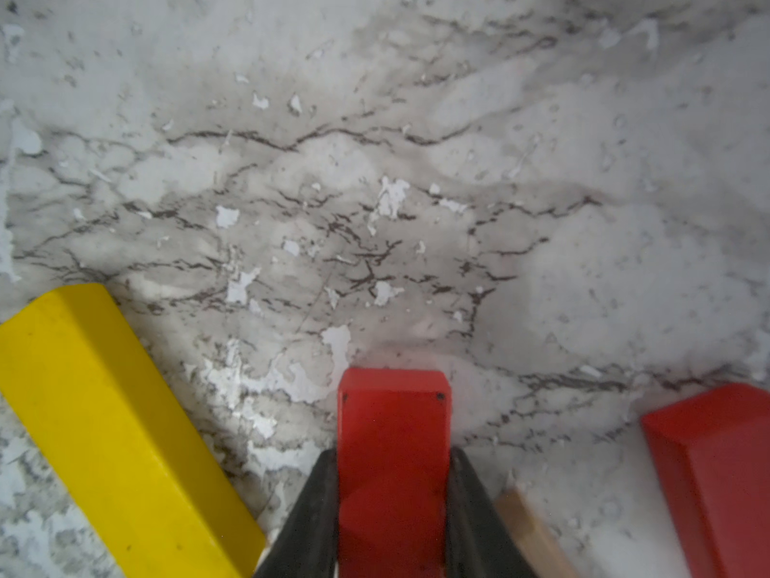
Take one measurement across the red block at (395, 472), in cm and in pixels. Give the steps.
Physical size ≈ 2.7 cm
Endpoints: (339, 472), (447, 473)
Size in the image = √((447 − 339)² + (473 − 472)²) = 108 px
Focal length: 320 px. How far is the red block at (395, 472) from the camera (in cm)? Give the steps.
Distance = focal length × physical size ÷ size in the image = 320 × 2.7 ÷ 108 = 8.0 cm
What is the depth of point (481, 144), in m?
0.091
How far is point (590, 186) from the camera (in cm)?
9.1
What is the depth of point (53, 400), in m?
0.086
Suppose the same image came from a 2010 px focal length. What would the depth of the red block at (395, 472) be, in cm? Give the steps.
Distance = focal length × physical size ÷ size in the image = 2010 × 2.7 ÷ 108 = 50.2 cm
